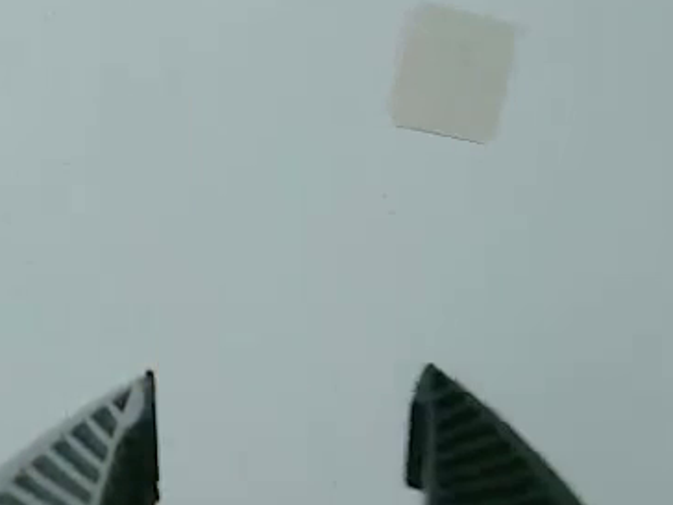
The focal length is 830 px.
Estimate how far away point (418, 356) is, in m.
0.437
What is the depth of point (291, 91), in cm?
39.3
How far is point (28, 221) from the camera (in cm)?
38.0
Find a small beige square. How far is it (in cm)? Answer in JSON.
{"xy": [452, 74], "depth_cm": 40.7}
